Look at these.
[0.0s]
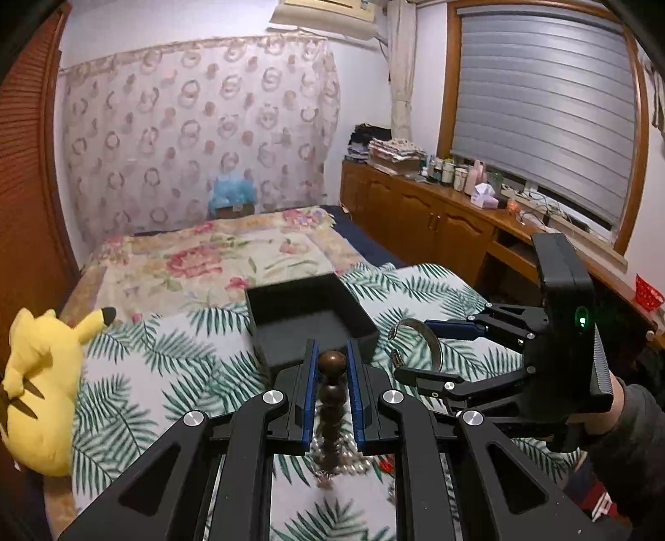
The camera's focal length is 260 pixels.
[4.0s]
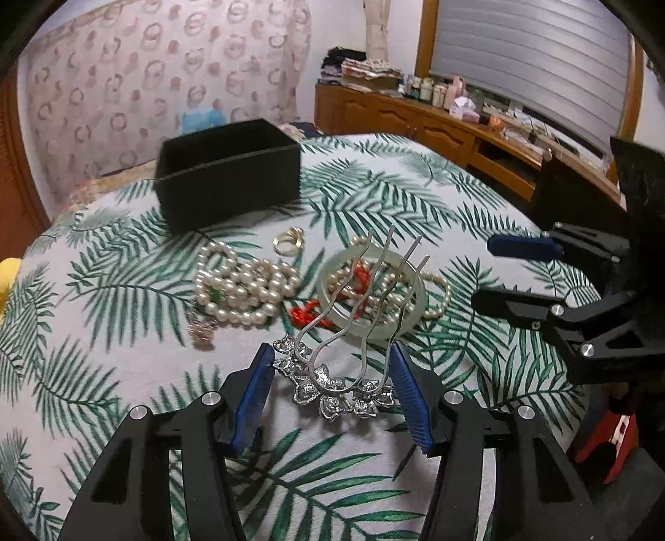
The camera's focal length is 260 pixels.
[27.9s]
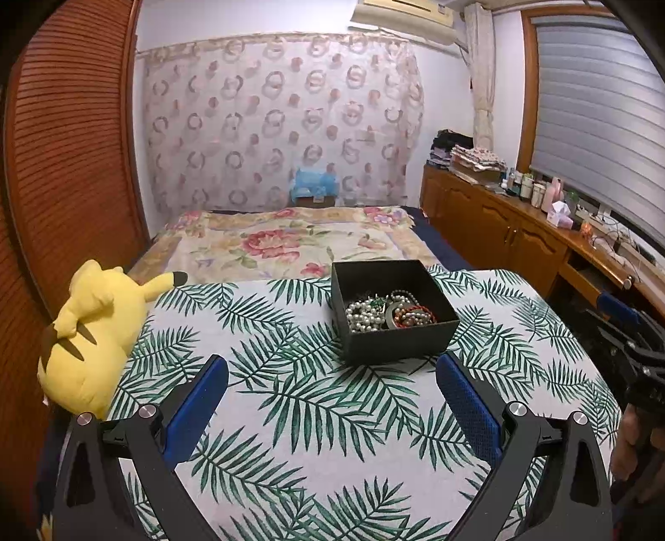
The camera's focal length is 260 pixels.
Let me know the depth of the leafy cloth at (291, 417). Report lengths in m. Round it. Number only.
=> 0.2
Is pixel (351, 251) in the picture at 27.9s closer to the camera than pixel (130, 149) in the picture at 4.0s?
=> Yep.
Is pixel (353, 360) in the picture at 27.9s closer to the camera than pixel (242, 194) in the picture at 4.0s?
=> Nope.
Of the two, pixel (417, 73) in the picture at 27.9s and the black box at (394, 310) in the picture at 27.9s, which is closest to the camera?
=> black box at (394, 310) in the picture at 27.9s
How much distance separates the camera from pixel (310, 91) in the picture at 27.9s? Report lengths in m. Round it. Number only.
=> 1.7
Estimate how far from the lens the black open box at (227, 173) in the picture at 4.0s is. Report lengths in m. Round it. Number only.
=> 0.2
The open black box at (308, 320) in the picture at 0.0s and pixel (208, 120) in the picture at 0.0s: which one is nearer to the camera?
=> open black box at (308, 320) in the picture at 0.0s
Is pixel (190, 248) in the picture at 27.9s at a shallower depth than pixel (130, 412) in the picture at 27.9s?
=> Nope.
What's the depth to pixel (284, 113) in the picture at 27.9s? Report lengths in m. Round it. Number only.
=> 1.7
